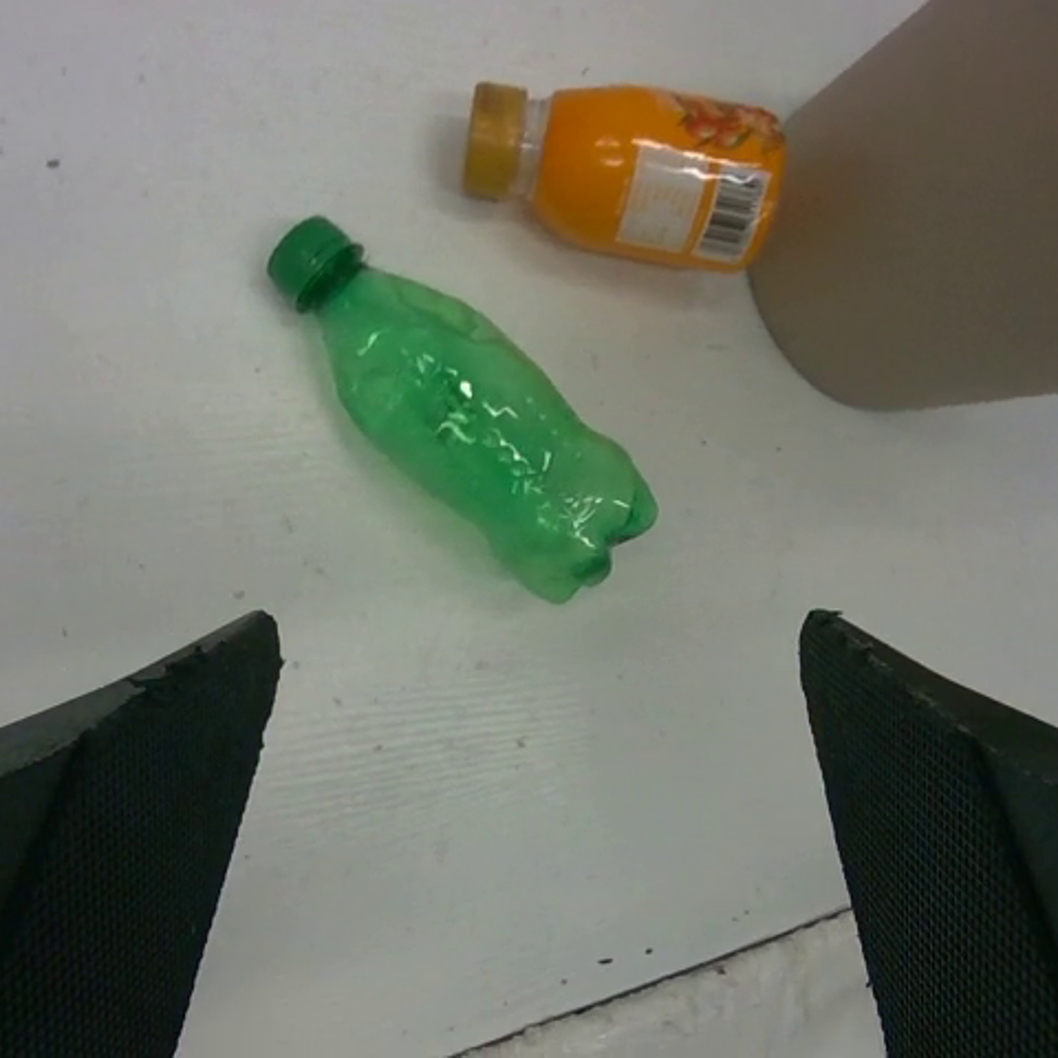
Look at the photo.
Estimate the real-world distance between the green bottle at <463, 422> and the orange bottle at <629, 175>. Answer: Best guess: 110 millimetres.
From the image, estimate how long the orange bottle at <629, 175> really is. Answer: Roughly 117 millimetres.
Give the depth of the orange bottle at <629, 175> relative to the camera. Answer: It's about 311 millimetres away.
